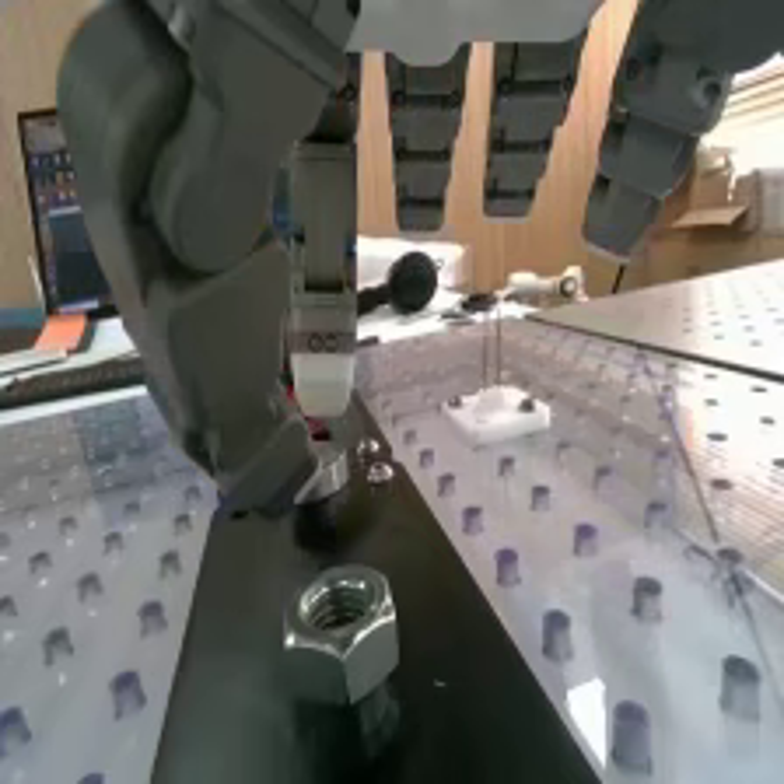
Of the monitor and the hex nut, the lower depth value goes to the hex nut.
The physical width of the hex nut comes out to 18 millimetres.
